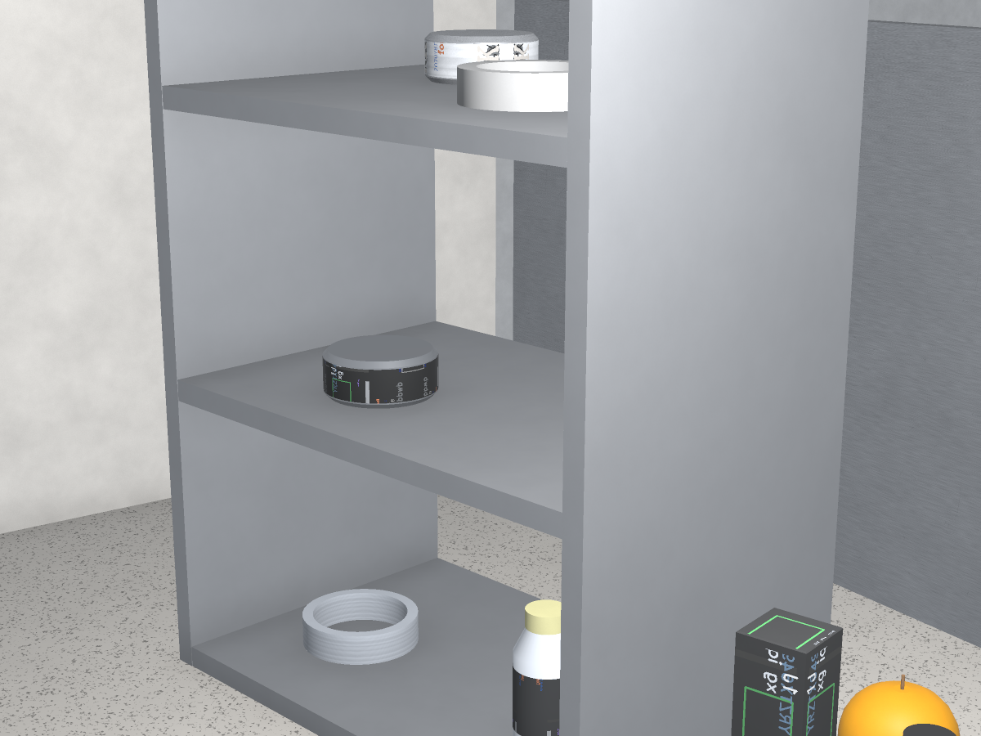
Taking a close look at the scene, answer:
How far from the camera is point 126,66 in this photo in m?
1.55

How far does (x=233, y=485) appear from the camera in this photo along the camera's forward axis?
50.95 inches

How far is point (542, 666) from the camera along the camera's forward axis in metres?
1.10

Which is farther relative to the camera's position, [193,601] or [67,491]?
[67,491]

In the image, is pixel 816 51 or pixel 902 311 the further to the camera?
pixel 902 311

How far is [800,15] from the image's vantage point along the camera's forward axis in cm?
100.4

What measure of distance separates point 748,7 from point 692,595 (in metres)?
0.37

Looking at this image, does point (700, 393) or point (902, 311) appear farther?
point (902, 311)

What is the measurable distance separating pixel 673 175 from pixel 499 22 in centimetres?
317.6

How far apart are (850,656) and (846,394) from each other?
270 millimetres

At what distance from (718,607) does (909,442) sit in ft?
1.43

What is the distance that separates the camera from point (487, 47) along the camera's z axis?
3.839 feet

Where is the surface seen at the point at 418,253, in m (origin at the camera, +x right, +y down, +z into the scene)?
(-0.062, -0.098, 1.387)

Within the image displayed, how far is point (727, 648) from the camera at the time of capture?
3.552 ft

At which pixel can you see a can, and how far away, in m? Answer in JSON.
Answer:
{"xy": [380, 371], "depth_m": 1.152}

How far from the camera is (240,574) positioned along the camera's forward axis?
131.7cm

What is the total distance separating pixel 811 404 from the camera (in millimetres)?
1097

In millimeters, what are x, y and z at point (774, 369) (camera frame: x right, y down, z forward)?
(185, 1, 1058)
